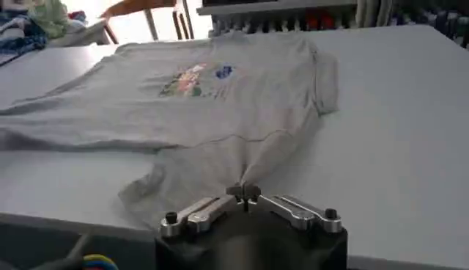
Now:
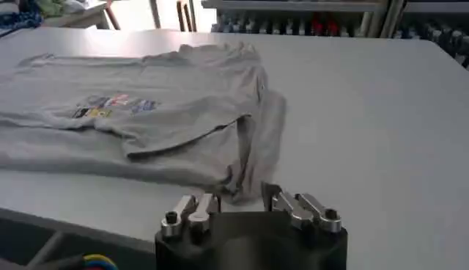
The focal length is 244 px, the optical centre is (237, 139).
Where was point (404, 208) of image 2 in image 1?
[419, 185]
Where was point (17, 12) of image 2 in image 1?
[22, 36]
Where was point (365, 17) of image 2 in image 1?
[359, 8]
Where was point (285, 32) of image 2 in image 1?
[281, 30]
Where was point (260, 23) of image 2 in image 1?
[256, 25]
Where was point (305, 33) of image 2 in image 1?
[301, 29]
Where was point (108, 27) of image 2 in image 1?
[108, 42]
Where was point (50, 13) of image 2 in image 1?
[53, 34]
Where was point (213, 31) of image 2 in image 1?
[210, 36]
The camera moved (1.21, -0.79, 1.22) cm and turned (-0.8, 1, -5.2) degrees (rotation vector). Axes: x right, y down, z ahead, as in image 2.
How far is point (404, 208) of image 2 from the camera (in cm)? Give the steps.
Match in image 1: (419, 185)
Lens distortion: small
Without the rotation = (419, 185) rotated by (0.8, -1, 5.2) degrees = (407, 197)
Parallax in y = 197 − 208 = -11 px
Pixels from centre = 197 − 139 = 58 px
Depth = (focal length × move down − pixels from centre × move ahead) ÷ parallax = (244 × (-0.79) − 58 × 1.22) ÷ (-11) = (-192.76 − 70.76) ÷ (-11) = -263.52 ÷ (-11) = 24.0 cm
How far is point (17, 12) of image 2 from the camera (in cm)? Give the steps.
Match in image 1: (22, 36)
Lens distortion: small
Without the rotation = (22, 36) rotated by (0.8, -1, 5.2) degrees = (24, 11)
Parallax in x = 24 − 17 = 7 px, too small to triangulate
Depth by eye ≈ 83.2 cm
